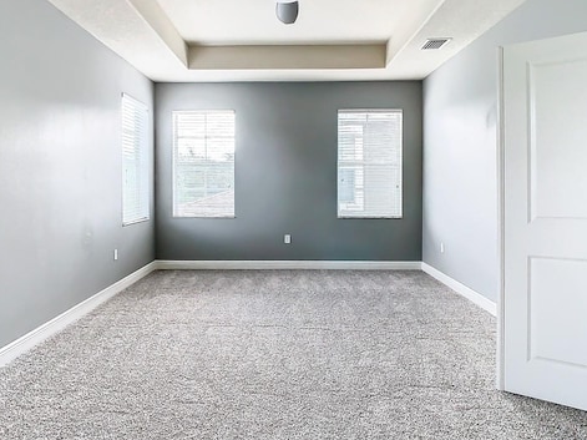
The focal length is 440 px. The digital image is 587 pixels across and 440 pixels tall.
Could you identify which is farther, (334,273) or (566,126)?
(334,273)

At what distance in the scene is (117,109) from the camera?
15.5ft

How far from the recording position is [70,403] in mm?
2306

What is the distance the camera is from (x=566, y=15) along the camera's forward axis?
300 centimetres

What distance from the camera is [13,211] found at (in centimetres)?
288

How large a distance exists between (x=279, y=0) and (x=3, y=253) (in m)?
2.50

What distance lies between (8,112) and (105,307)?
207cm

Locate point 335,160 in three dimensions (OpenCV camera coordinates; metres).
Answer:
(0.58, -0.84, 6.15)

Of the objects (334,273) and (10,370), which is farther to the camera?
(334,273)

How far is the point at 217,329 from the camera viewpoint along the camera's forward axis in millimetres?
3553

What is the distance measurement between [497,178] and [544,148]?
0.27 metres

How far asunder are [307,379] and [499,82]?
78.8 inches

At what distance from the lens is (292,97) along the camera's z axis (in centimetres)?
605

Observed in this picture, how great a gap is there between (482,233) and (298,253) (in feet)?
8.64

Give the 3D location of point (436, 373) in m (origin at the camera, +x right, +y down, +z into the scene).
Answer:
(0.86, 0.92, 2.75)

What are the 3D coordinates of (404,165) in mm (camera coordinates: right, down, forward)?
(1533, -770, 6167)

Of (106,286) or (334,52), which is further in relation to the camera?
(334,52)

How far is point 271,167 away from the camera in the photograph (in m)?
6.12

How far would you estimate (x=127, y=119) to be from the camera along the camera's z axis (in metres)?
5.12

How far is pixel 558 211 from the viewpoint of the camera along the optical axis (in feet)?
7.66

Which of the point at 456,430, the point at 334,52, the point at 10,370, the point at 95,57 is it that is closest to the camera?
the point at 456,430

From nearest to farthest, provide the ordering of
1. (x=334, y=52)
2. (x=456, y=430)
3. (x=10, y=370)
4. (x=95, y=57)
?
(x=456, y=430)
(x=10, y=370)
(x=95, y=57)
(x=334, y=52)

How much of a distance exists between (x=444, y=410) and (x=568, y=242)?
106cm
